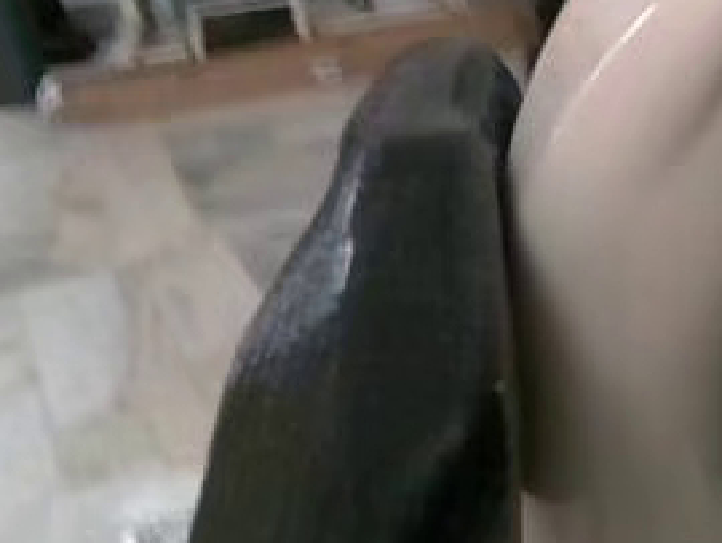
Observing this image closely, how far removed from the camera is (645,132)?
0.206 feet

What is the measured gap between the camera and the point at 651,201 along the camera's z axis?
0.214ft

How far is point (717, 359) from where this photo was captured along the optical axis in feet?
0.233

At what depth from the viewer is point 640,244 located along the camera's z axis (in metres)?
0.067

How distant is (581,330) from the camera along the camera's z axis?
72 millimetres

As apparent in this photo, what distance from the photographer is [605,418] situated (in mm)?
76

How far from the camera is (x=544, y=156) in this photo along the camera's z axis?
0.068 metres

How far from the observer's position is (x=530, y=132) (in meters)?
0.070

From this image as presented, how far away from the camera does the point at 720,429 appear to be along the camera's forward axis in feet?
0.245
